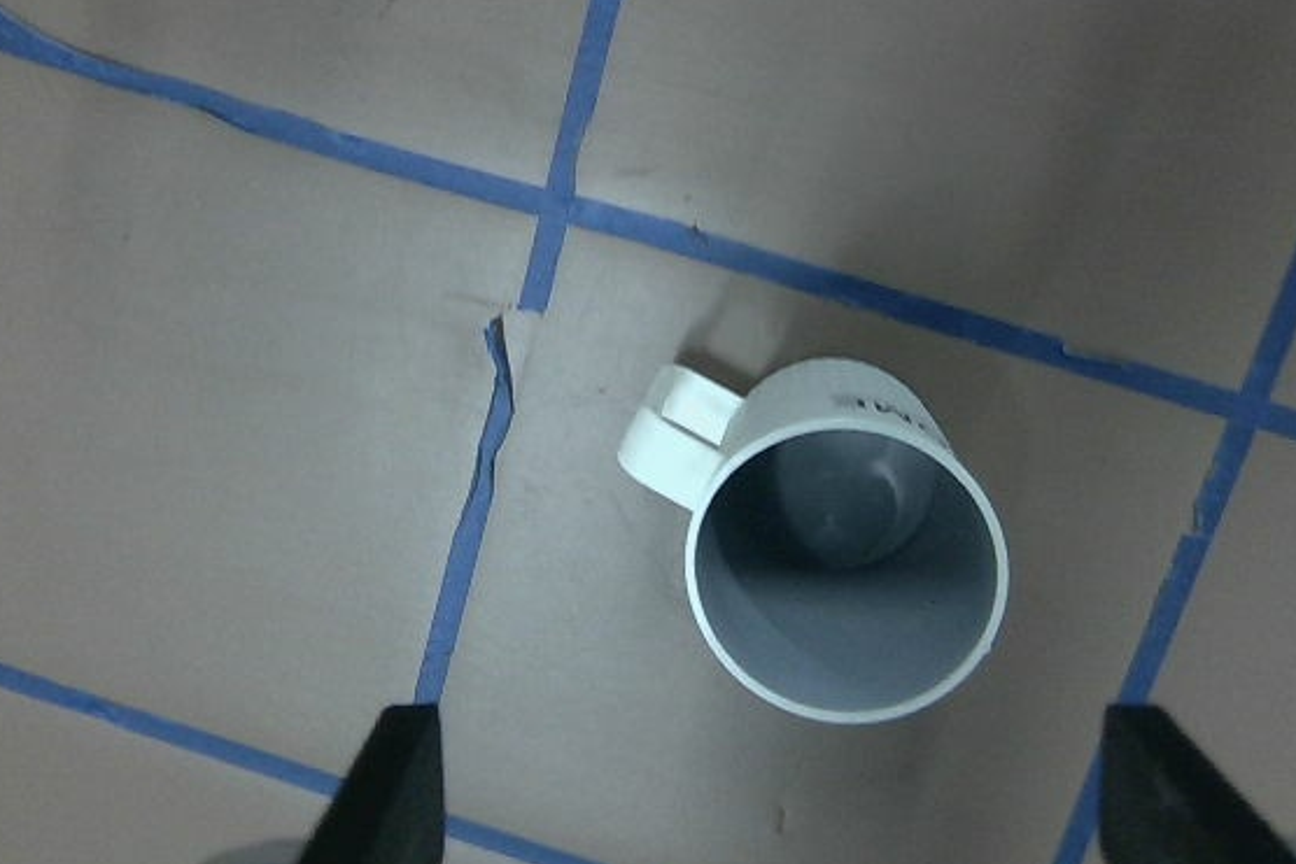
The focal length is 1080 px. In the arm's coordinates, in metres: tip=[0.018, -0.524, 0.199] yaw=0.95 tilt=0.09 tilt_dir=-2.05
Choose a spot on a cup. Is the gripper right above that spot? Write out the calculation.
Cup: at (847, 571)
Going straight down, the gripper lands at: (774, 431)
Error right in the picture ≈ 0.024 m
Error up in the picture ≈ -0.048 m
Picture right, in the arm's axes = (cos(yaw), sin(yaw)) = (cos(0.95), sin(0.95)) = (0.582, 0.813)
Picture up, in the arm's axes = (-sin(yaw), cos(yaw)) = (-0.813, 0.582)
Move = error right × picture right + error up × picture up = 0.024 × (0.582, 0.813) + (-0.048) × (-0.813, 0.582) = (0.053, -0.008) m
Target = tip + move = (0.018, -0.524) + (0.053, -0.008) = (0.071, -0.532) m
Length of the move = √(0.053² + (-0.008)²) = 0.054 m
Lined up (within 0.02 m)? 0.054 ≥ 0.02, so no
